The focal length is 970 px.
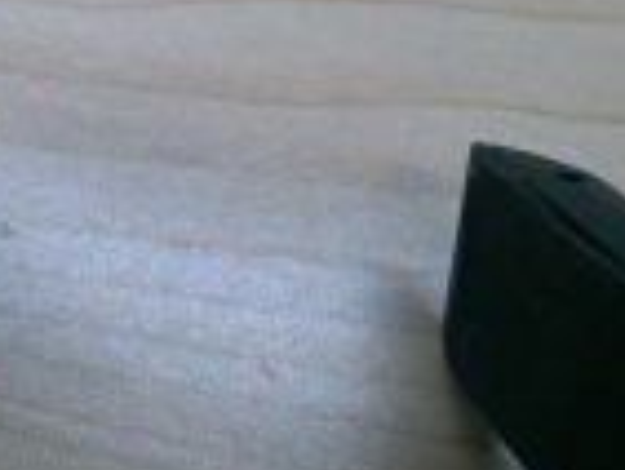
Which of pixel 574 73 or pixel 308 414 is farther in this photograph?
pixel 574 73

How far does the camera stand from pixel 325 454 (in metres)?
0.103

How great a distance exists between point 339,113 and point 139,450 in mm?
49

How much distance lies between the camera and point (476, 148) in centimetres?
9.4

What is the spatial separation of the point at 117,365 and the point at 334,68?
4.8 cm

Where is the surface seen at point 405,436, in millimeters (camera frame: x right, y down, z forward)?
(9, 21, 106)

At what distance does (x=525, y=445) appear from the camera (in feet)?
0.298

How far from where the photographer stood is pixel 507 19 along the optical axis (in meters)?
0.135

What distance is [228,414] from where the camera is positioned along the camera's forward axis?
4.05 inches

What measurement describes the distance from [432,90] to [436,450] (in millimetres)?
46

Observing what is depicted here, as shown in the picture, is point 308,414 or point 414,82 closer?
point 308,414

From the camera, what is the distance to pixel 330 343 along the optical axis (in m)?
0.109

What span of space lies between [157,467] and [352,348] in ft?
0.083

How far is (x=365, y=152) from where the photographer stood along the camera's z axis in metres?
0.121

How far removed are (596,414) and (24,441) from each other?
0.054 m

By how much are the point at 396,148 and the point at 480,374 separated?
3.1cm

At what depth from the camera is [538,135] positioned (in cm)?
12.7

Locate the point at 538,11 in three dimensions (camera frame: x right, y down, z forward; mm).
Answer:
(29, -30, 137)

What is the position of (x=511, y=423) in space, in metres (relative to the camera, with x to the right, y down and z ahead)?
(0.018, 0.017, 0.097)

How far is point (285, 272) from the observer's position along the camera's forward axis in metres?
0.112
